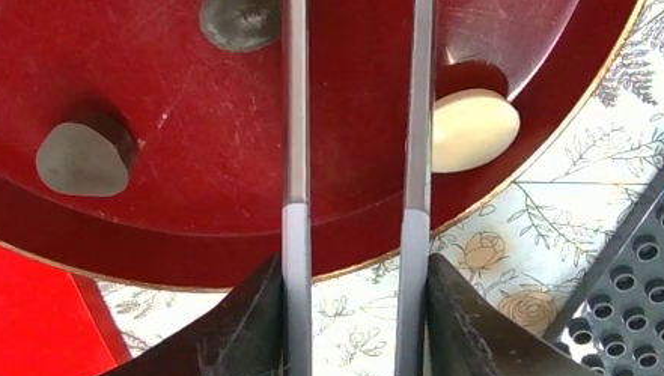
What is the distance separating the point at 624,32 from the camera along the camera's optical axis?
0.191m

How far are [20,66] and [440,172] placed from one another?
0.157 m

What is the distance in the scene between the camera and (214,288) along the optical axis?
0.256 meters

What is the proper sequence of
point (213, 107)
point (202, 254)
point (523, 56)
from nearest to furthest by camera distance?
point (523, 56) < point (213, 107) < point (202, 254)

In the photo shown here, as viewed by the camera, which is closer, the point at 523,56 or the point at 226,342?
the point at 226,342

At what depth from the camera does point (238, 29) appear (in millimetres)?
208

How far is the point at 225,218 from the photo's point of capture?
0.266m

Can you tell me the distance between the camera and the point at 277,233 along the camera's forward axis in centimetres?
26.7

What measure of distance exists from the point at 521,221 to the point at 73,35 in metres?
0.184

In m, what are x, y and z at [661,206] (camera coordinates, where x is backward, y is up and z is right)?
(-0.240, -0.007, 0.125)

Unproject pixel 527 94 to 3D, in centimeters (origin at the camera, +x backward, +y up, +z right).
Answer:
(-22.4, 3.3, 6.8)

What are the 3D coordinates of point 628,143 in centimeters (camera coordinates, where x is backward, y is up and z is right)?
(-23.9, 1.7, 11.2)

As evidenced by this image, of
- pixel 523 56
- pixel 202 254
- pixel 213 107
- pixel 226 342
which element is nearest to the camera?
pixel 226 342

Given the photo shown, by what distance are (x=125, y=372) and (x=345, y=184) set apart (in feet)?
0.579

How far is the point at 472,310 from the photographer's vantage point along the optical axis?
103 millimetres

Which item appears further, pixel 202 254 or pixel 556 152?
pixel 202 254

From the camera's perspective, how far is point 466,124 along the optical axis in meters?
0.218

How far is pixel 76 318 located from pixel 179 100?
126 mm

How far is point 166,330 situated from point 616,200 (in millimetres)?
206

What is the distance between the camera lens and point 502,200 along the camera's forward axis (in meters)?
0.257

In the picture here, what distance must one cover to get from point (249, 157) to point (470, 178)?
0.084m

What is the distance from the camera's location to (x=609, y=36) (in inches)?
7.71
